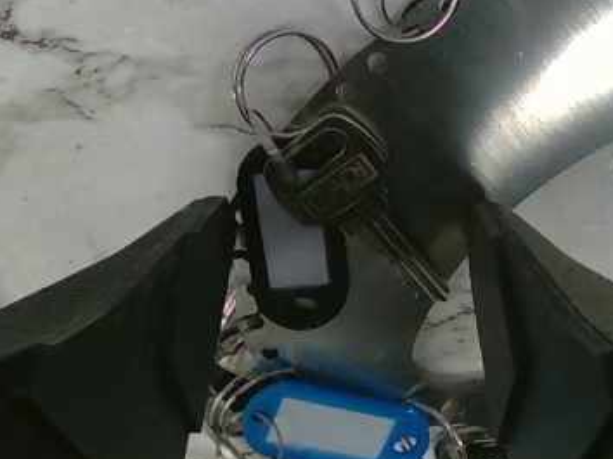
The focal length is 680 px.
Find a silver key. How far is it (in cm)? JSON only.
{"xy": [345, 194], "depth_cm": 15.0}
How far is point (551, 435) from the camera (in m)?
0.085
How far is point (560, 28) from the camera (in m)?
0.141
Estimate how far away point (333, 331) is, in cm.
16.7
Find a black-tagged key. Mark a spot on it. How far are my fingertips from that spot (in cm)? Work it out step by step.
Where the fingertips would meet: at (348, 215), depth ≈ 14.9 cm
Black-tagged key: at (295, 258), depth ≈ 15.6 cm
Ahead = object depth − fingertip depth = 15.6 − 14.9 = 0.7 cm
Right of the fingertips ≈ -1.3 cm
Down from the fingertips ≈ 1.1 cm
Distance = √(ahead² + right² + down²) = √(0.7² + (-1.3)² + 1.1²) = 1.8 cm
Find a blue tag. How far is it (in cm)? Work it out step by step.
Position in the image: (329, 428)
Edges: (245, 411), (424, 450)
Size in pixels = √((424 − 245)² + (450 − 411)²) = 183 px
Actual size ≈ 4.8 cm
Distance = focal length × actual size ÷ size in pixels = 680 × 4.8 ÷ 183 = 17.8 cm
